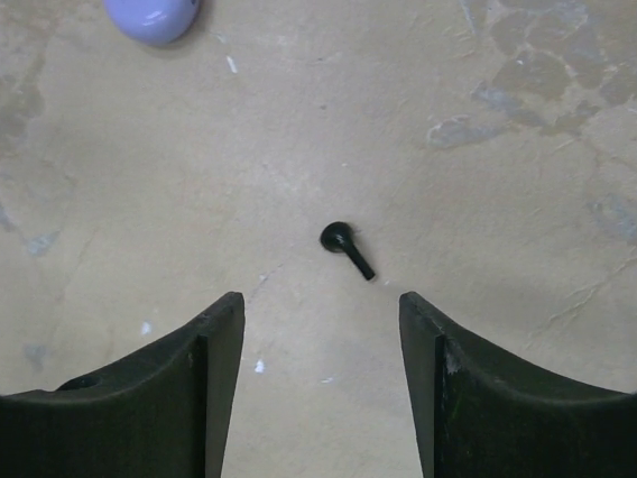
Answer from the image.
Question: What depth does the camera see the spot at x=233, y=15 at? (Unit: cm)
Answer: 22

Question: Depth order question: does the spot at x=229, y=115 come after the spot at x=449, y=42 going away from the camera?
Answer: Yes.

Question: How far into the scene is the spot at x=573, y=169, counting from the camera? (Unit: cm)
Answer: 19

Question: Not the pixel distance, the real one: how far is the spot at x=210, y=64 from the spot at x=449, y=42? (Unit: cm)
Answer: 12

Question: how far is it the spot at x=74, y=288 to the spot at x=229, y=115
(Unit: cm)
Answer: 14

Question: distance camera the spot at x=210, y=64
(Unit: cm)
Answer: 23

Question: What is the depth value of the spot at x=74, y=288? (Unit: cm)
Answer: 26

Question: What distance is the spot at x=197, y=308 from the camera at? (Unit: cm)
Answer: 24

